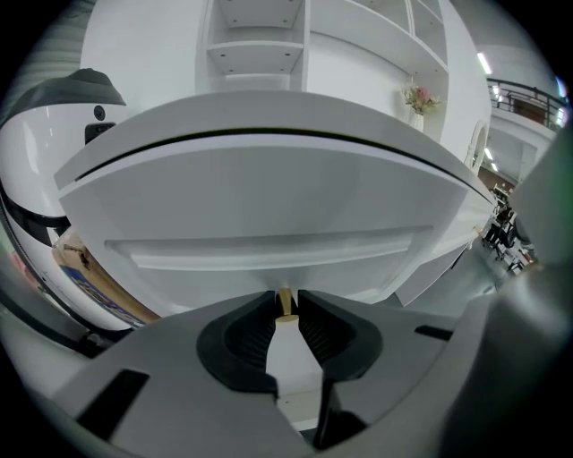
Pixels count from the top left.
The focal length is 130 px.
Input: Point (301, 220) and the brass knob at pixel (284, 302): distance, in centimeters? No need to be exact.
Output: My estimate is 7 centimeters.
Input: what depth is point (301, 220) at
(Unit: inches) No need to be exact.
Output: Estimated at 3 inches.
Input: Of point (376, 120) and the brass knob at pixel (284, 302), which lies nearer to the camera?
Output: Closer: point (376, 120)
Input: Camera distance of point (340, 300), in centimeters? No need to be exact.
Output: Estimated at 7 centimeters.
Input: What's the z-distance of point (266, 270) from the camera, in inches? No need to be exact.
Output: Looks like 4 inches.
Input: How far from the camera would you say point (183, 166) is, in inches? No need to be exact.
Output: It's 2 inches away.
